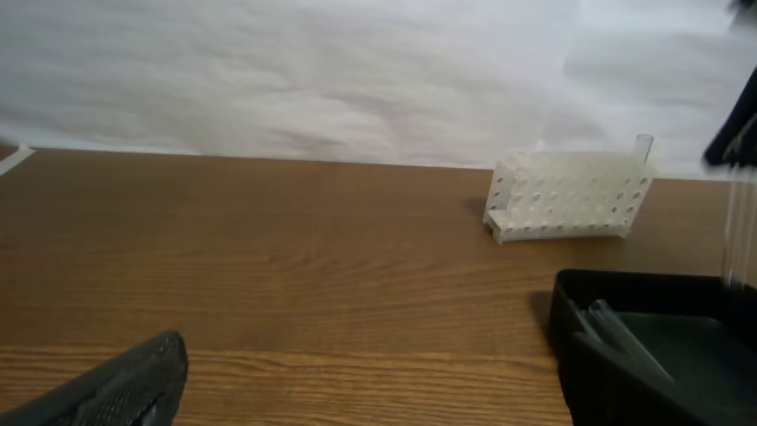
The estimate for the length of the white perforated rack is 18.4 cm.
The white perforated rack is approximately 10.1 cm in width.
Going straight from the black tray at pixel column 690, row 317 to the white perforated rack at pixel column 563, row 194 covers 16.6 cm.
